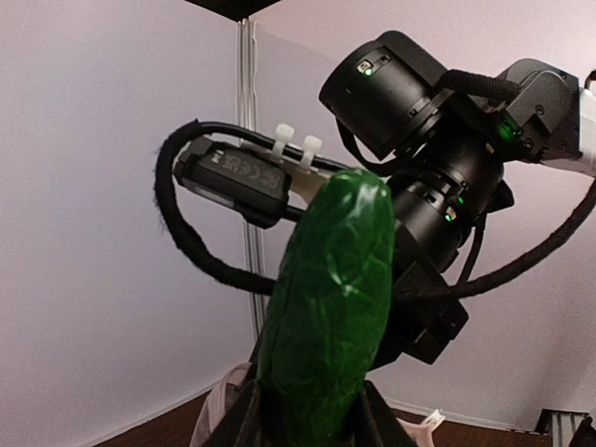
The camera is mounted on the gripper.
[request] what's the side-to-side gap from the fingers to the cucumber at column 331, row 298
Measure in mm. No need to be exact.
[reply] 5 right
[request] Operator here: in the gripper camera, should I jog up or down to aim at the cucumber at column 331, row 298?
[reply] up
